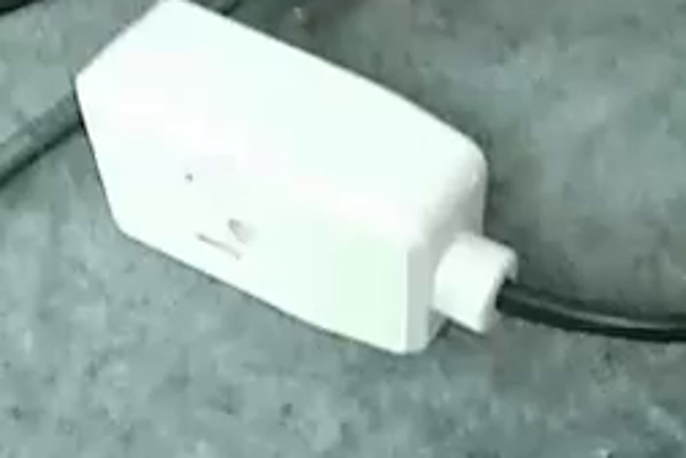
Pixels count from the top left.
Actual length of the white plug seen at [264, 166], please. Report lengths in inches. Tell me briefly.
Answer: Measured end to end, the white plug seen at [264, 166] is approximately 2.3 inches.
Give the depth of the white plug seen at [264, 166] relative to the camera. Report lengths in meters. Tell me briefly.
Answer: The distance between the lens and the white plug seen at [264, 166] is 0.144 meters.
